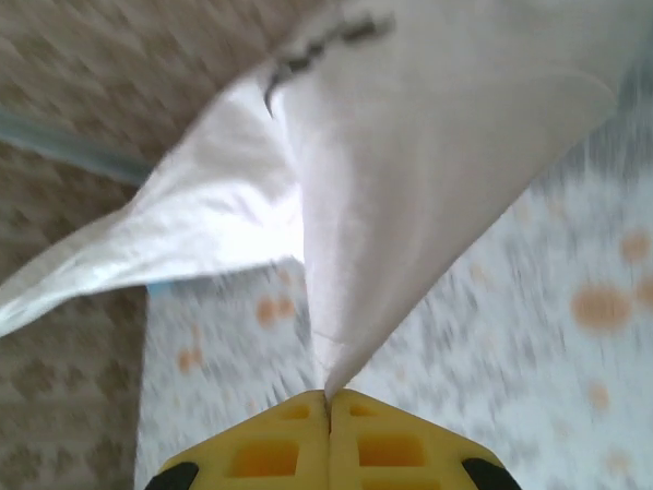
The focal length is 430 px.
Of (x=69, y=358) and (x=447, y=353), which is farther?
(x=69, y=358)

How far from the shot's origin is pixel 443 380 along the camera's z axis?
0.410 m

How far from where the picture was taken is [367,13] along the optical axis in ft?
1.067

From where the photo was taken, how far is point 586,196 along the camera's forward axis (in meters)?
0.362

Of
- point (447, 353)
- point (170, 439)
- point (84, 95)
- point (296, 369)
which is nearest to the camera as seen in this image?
point (447, 353)

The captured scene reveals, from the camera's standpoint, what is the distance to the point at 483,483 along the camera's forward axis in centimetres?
5.7

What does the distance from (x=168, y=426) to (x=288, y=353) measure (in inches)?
12.13

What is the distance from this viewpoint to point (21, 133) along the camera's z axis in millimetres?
815

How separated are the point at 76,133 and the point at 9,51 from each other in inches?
8.57

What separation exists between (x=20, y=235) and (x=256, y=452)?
90.8 centimetres

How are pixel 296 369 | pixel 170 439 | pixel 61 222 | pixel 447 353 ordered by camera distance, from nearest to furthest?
pixel 447 353
pixel 296 369
pixel 170 439
pixel 61 222

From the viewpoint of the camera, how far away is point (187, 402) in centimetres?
68.4

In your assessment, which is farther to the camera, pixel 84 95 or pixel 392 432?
pixel 84 95

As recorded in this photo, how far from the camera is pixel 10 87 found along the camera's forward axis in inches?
29.06

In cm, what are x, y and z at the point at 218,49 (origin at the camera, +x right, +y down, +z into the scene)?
(-17.3, -31.5, 68.5)

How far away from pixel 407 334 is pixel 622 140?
26.0cm

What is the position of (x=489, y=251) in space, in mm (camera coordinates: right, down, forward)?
(156, 6, 408)

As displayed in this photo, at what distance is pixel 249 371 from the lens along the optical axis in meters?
0.599

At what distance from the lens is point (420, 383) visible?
1.397 ft

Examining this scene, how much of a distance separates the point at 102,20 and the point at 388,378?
0.639 m

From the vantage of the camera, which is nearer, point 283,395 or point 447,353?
point 447,353

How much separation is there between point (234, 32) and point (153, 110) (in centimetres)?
26.2

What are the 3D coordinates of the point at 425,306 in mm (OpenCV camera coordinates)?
(102, 63, 441)
